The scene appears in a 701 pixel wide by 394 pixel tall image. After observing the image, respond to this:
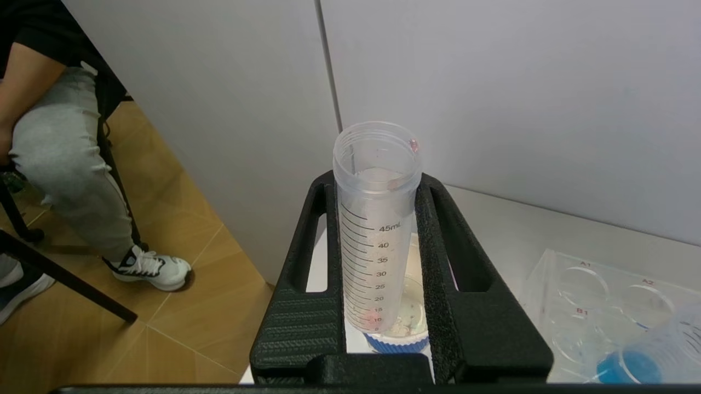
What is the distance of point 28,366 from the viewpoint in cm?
118.2

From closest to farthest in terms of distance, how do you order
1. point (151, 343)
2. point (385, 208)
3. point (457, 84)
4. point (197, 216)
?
point (385, 208) → point (457, 84) → point (151, 343) → point (197, 216)

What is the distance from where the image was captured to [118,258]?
46.91 inches

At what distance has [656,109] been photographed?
0.833 feet

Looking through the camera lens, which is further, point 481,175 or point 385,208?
point 481,175

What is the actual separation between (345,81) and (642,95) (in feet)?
0.816

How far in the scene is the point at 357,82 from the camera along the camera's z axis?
0.362 meters

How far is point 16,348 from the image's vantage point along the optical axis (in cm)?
123.3

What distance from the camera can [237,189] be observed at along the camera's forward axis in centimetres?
74.6

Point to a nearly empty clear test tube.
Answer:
(375,230)

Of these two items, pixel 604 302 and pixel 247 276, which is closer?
pixel 604 302

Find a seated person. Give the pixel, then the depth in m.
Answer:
(65, 143), 0.884 m

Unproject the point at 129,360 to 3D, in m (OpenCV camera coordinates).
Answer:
(-0.707, 0.541, 1.138)

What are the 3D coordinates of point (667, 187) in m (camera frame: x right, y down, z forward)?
(0.271, -0.005, 0.295)

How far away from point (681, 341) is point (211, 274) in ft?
4.299

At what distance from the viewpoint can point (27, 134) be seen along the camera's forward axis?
87.3 centimetres

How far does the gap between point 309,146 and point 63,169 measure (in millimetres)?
750

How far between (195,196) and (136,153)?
0.537 metres

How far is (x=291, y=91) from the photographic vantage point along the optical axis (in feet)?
1.387
